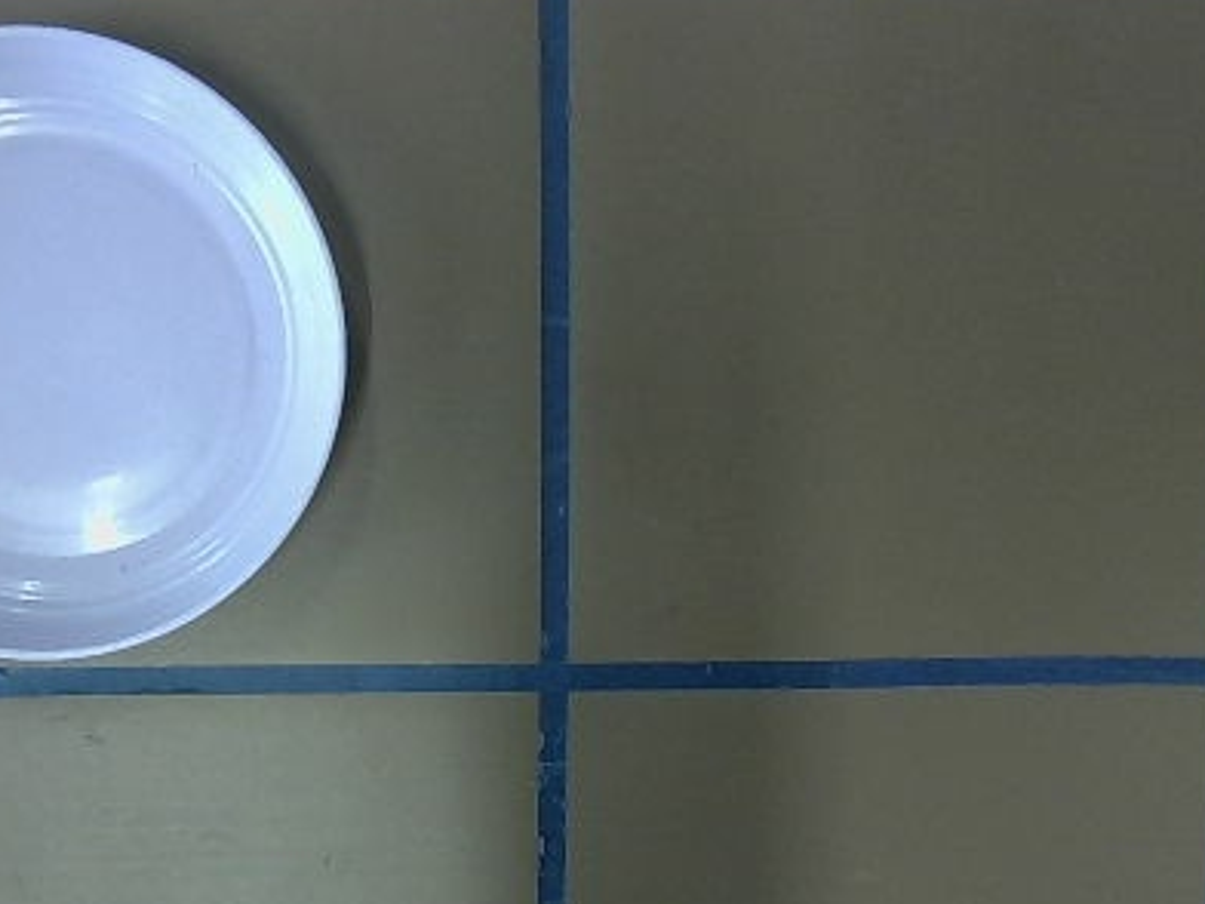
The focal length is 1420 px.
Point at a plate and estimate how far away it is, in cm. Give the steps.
Position in the image: (35, 318)
Opposite edges: (29, 29), (29, 656)
Apparent size = 656 - 29 = 627 px
Physical size: about 19.8 cm
Depth = focal length * physical size / apparent size = 1420 * 19.8 / 627 = 44.8 cm
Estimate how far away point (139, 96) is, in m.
0.453
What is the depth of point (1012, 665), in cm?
49.6
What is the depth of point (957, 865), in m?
0.503
